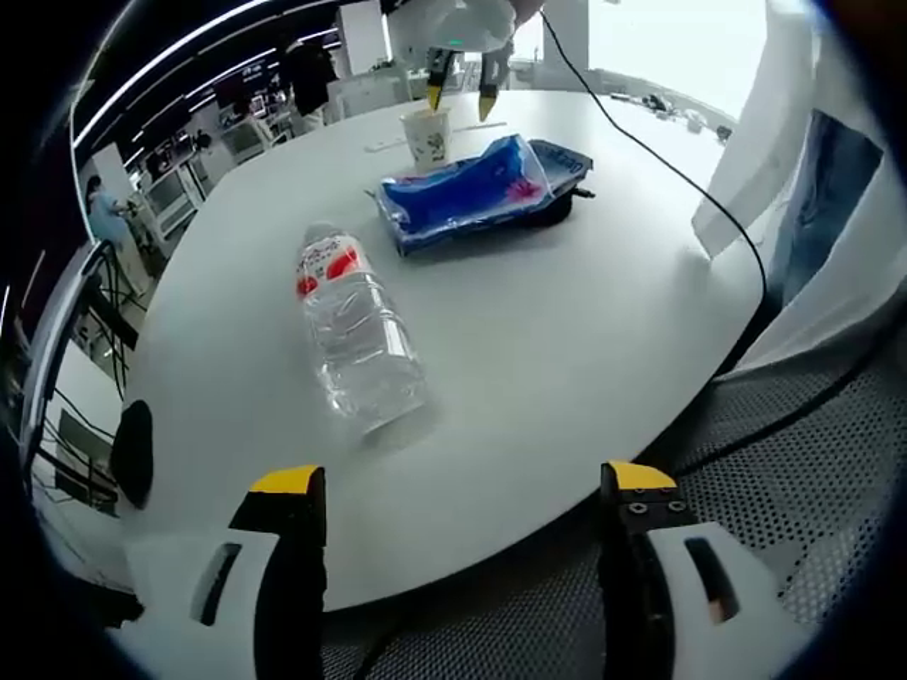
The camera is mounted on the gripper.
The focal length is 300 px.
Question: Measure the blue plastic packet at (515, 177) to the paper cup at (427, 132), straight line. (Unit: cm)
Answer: 16.6 centimeters

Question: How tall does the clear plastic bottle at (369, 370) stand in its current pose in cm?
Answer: 5.6 centimeters

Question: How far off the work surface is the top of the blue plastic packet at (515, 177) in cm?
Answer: 6.8 centimeters

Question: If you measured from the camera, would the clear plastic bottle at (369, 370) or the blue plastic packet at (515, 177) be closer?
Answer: The clear plastic bottle

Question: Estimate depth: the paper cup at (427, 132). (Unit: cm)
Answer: 30.8 centimeters

